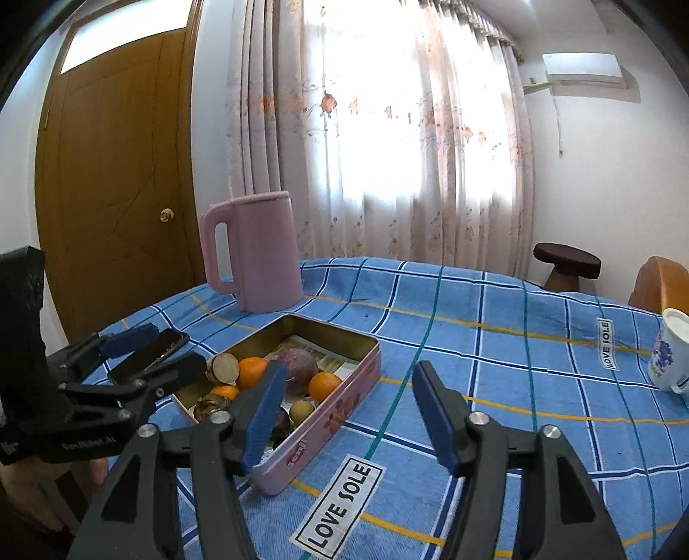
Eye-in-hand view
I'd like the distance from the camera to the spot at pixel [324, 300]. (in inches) about 19.7 in
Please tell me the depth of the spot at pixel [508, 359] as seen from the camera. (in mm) about 294 mm
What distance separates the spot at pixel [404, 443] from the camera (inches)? about 8.2 in
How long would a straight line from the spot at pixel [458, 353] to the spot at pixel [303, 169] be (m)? about 0.959 m
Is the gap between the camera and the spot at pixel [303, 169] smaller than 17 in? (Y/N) N
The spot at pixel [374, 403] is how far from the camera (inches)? about 10.1 in
